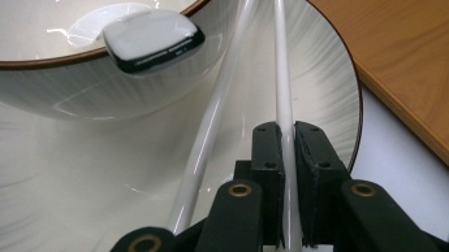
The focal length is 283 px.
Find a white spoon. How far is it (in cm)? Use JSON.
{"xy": [152, 38], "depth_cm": 5.4}
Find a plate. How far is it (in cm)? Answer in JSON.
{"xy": [111, 169], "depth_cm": 12.7}
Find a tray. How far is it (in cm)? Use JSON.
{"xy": [448, 72], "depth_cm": 16.0}
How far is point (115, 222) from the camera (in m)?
0.116
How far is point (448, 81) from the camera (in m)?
0.156
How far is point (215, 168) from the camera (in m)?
0.115
